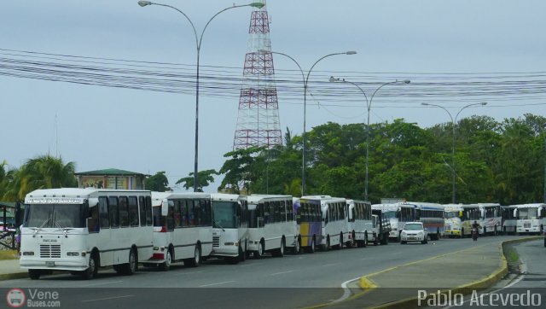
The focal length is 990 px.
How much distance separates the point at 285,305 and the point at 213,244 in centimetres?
2038

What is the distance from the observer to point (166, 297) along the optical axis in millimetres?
21344

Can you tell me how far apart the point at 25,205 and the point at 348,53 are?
3297cm

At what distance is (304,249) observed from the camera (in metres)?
53.5

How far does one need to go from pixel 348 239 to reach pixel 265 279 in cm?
3277

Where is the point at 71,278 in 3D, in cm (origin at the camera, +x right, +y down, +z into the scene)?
(-593, 365, 2900)

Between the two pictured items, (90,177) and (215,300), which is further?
(90,177)

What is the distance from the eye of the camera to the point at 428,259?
3644 centimetres

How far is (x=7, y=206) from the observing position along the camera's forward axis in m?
39.2

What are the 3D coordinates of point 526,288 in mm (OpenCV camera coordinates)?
(6227, 3296, 24219)

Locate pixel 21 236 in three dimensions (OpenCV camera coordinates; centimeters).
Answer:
(-719, 236, 2827)

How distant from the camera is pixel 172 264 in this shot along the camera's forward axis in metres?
39.5

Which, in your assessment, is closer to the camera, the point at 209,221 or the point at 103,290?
the point at 103,290

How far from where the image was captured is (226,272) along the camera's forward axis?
1262 inches

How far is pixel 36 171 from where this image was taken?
7194 cm

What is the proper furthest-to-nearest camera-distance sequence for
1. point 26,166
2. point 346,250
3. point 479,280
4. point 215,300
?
1. point 26,166
2. point 346,250
3. point 479,280
4. point 215,300

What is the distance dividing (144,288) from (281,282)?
167 inches

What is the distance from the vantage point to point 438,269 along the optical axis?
2944 cm

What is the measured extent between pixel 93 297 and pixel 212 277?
8.02 metres

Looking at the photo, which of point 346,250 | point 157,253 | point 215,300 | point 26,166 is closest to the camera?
point 215,300

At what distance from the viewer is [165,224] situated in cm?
3409

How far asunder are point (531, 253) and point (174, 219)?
21785mm

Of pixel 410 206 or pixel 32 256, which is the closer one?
pixel 32 256
